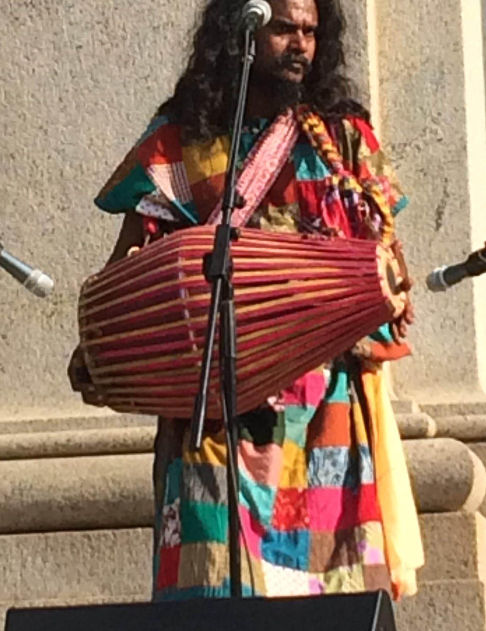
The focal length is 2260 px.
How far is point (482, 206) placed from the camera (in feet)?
22.9

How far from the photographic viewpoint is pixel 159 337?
489 cm

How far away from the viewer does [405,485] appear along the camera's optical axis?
5.10 metres

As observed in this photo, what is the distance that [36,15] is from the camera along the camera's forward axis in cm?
706

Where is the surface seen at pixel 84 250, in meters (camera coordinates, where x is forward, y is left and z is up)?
(6.89, 0.48, 0.20)

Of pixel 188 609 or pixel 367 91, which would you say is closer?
pixel 188 609

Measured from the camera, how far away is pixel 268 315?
4.81 meters

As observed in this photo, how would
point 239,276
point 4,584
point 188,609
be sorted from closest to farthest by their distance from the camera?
point 188,609
point 239,276
point 4,584

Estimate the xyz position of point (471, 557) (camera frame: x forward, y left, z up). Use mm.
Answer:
(6239, -630, -671)

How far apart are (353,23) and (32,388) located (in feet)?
4.86

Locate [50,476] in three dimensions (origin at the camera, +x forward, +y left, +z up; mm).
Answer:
(6579, 560, -470)

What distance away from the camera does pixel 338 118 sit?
517cm

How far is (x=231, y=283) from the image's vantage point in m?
4.62

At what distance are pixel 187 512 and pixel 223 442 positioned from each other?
0.17 meters

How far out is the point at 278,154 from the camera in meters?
5.06

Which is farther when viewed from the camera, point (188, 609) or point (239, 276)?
point (239, 276)

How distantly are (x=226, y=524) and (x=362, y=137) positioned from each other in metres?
0.96

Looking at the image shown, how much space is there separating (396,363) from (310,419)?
1.78 m

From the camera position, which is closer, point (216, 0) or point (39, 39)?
point (216, 0)

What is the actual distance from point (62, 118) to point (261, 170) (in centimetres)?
205

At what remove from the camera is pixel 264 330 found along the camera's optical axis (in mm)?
4805

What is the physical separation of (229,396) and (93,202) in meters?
2.40

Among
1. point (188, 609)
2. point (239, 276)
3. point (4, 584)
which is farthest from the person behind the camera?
point (4, 584)
